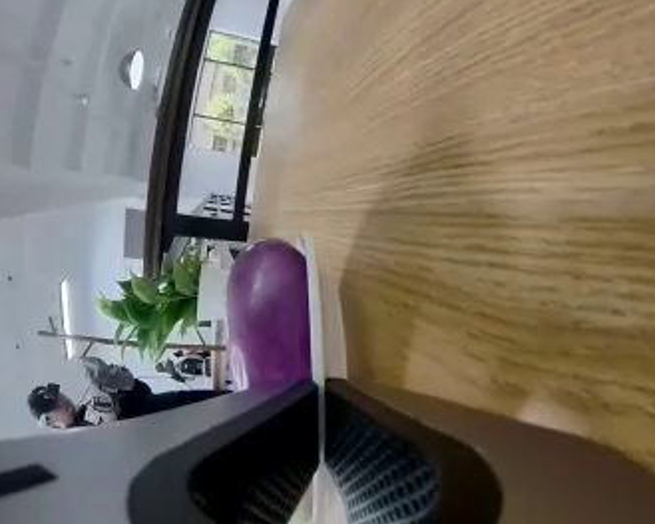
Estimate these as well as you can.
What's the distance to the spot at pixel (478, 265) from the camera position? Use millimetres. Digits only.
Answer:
93
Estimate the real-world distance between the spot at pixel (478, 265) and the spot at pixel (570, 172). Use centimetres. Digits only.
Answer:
4.0
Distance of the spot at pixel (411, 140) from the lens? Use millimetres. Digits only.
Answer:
131
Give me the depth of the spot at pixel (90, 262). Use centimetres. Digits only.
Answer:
423.2
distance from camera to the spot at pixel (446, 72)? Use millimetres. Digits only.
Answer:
107
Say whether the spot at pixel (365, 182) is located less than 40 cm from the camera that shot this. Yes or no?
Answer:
yes
